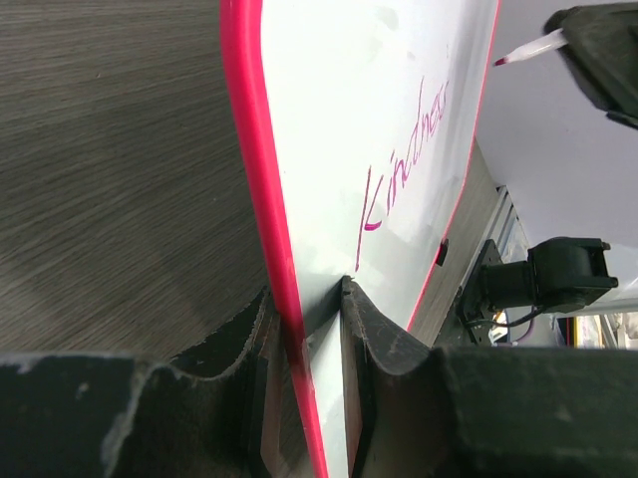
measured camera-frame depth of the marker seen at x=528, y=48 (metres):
0.229
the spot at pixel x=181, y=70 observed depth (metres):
0.261
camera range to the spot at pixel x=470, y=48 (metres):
0.291
